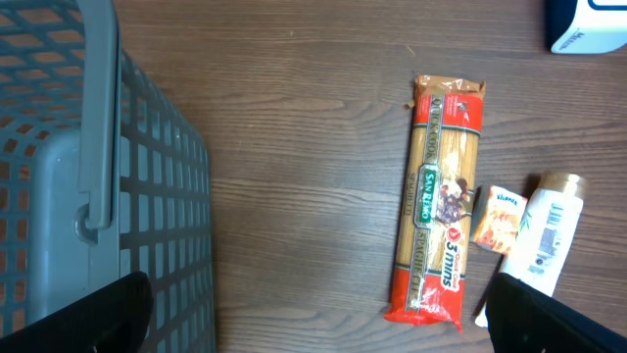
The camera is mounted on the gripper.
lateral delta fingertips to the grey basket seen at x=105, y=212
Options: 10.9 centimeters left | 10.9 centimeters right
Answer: 10.9 centimeters left
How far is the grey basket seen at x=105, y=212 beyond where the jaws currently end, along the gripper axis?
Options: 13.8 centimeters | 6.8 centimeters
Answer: 6.8 centimeters
